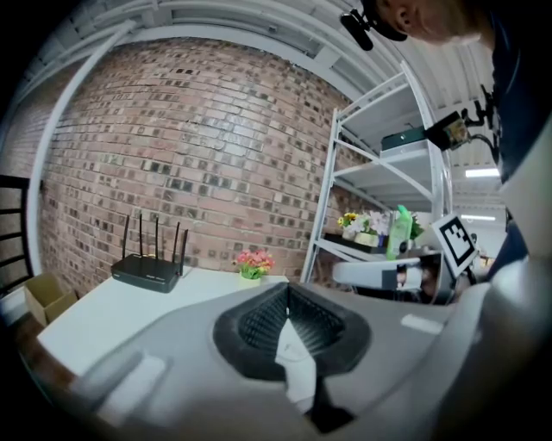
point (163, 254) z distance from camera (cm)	50.0
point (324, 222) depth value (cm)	80.2
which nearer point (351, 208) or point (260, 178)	point (260, 178)
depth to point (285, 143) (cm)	67.4
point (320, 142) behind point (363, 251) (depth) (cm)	26.8
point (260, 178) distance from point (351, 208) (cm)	68.3
